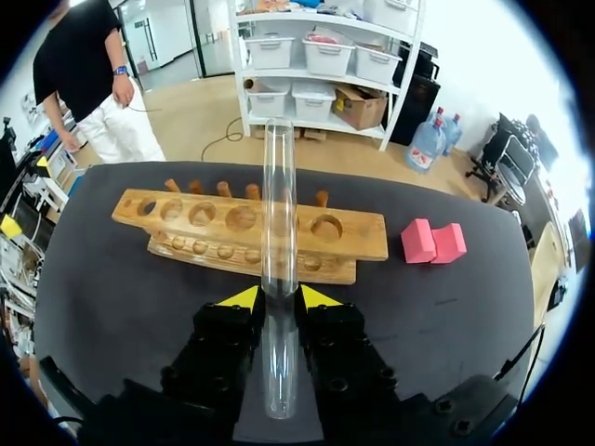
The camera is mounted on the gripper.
Q1. Checking: how far is pixel x=165, y=344 from my camera right now in inches?
A1. roughly 5.8 in

Q2. Would you say the wooden rack @ x=246, y=233 lies more than 8 in from where the camera is? Return a boolean.
A2. false

Q3. Camera distance of pixel x=440, y=147 in inches?
A3. roughly 42.0 in

